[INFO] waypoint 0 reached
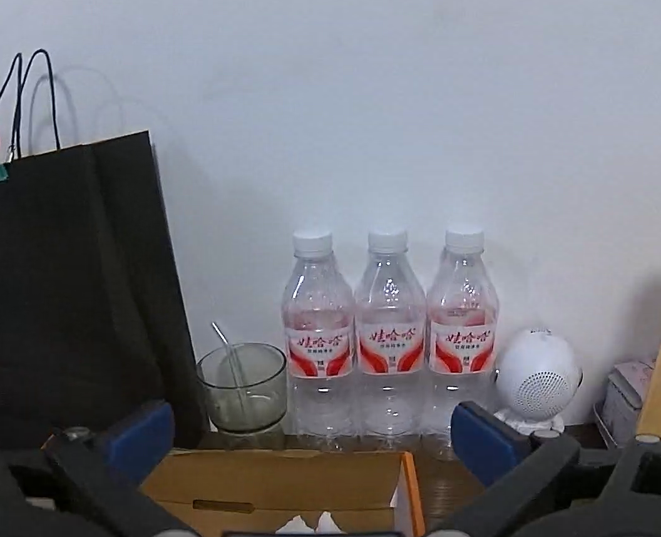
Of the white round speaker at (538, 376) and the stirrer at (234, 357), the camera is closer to the white round speaker.
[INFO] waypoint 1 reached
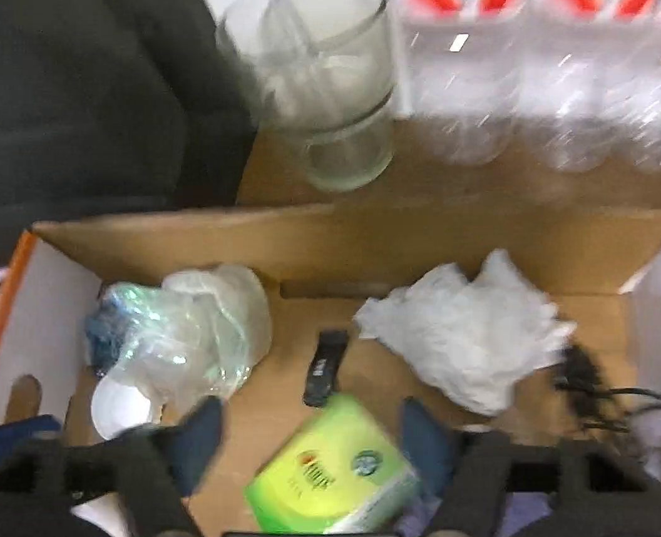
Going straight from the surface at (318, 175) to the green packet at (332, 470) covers 16.8 centimeters.
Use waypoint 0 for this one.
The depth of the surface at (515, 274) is 41.0 centimeters.
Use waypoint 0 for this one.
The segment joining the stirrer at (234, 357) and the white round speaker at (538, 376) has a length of 28.6 centimeters.
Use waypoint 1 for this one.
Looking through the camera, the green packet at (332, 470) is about 17.1 centimeters away.
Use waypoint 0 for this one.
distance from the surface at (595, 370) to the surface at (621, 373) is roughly 3.1 centimeters
